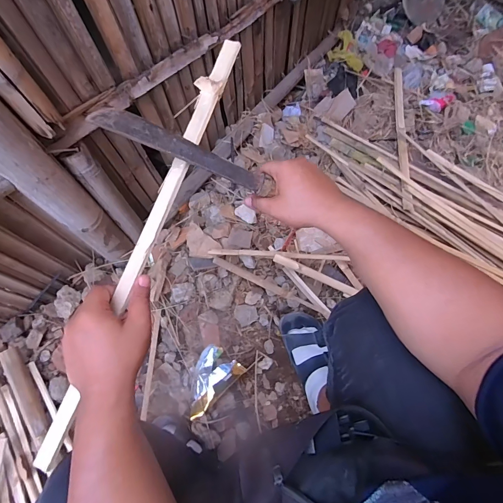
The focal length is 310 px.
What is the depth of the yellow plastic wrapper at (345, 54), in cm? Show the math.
Edges: (327, 52), (363, 69)
Actual size ≈ 13.6 cm
Size in the image = √((363 − 327)² + (69 − 52)²) = 40 px
Depth = focal length × actual size / size in the image = 310 × 13.6 / 40 = 105.4 cm
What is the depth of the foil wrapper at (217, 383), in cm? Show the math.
Edges: (241, 364), (189, 418)
Actual size ≈ 16.7 cm
Size in the image = √((241 − 189)² + (418 − 364)²) = 75 px
Depth = focal length × actual size / size in the image = 310 × 16.7 / 75 = 69.0 cm
